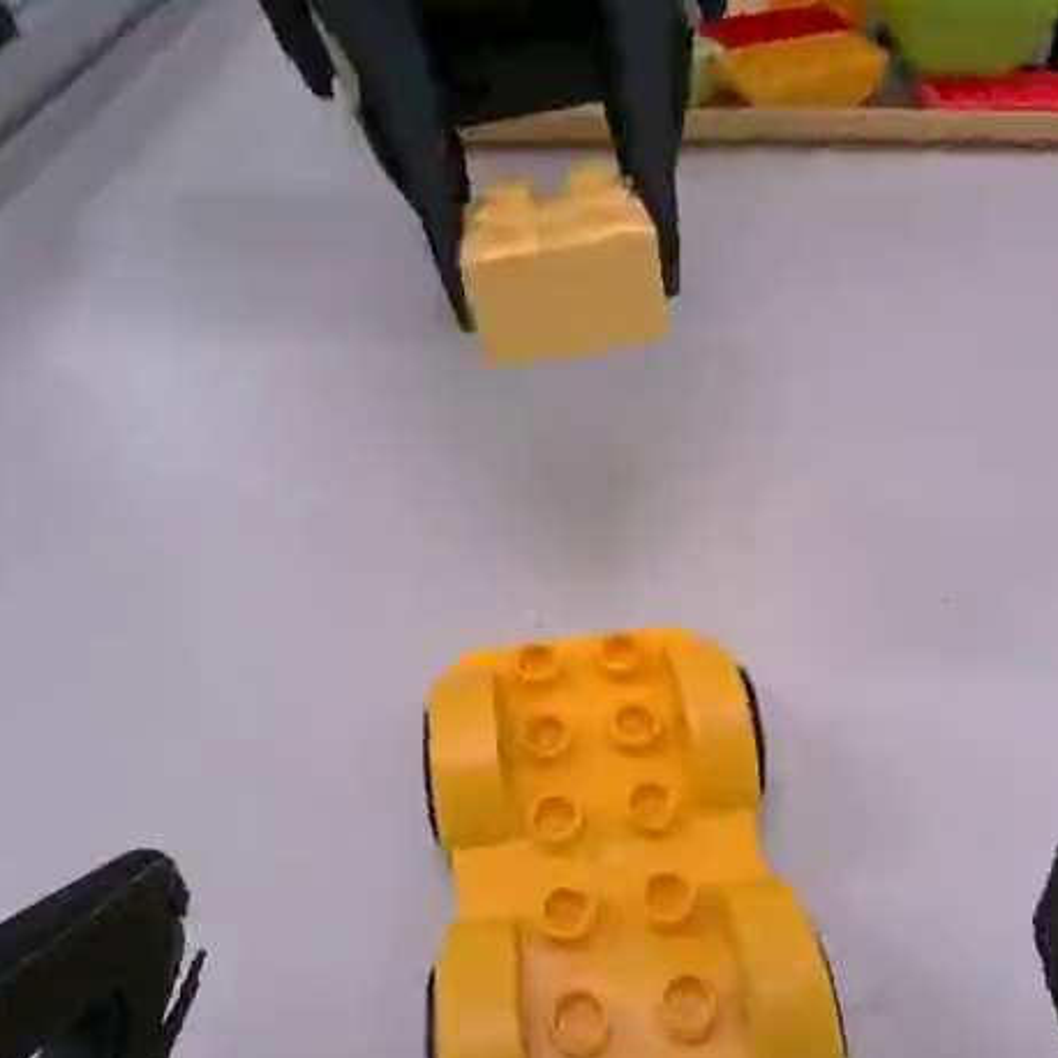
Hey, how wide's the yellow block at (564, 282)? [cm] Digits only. 3.2
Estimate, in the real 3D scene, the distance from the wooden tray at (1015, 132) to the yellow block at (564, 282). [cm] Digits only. 30.4
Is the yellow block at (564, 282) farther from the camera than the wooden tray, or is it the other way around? wooden tray
